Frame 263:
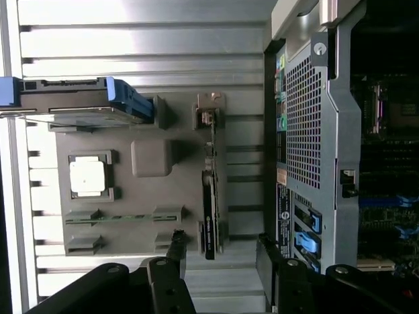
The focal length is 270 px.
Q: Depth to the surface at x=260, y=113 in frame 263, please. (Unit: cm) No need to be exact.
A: 34 centimetres
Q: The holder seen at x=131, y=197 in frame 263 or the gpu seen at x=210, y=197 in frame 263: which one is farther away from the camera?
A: the holder
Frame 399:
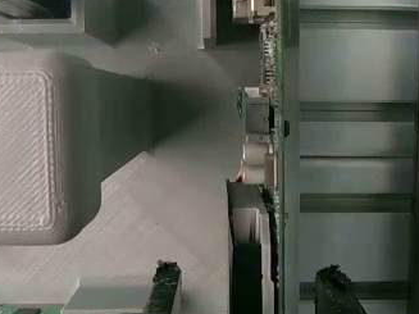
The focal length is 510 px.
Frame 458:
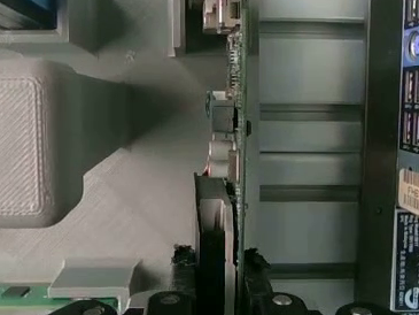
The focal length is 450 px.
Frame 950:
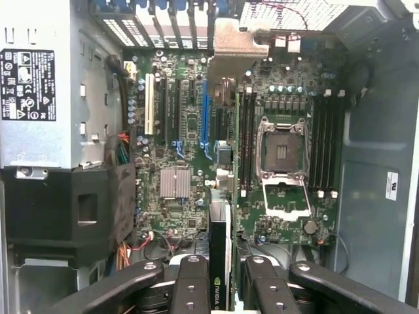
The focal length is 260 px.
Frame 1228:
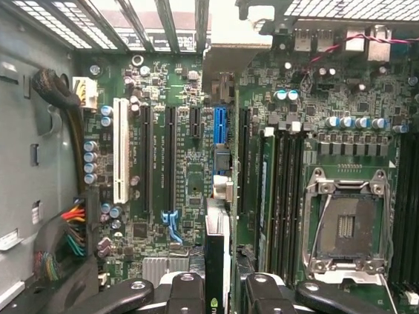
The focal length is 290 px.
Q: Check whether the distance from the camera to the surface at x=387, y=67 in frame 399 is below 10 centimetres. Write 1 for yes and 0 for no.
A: 0
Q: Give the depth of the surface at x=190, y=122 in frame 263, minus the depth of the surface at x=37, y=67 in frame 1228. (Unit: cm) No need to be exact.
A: 15 centimetres
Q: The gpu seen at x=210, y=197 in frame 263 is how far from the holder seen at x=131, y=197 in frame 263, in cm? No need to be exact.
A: 13 centimetres
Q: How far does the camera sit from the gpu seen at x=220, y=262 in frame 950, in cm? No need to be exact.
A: 12 centimetres
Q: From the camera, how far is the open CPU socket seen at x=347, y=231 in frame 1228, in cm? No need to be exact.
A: 26 centimetres
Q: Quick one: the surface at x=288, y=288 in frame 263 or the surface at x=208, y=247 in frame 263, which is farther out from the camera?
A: the surface at x=208, y=247 in frame 263
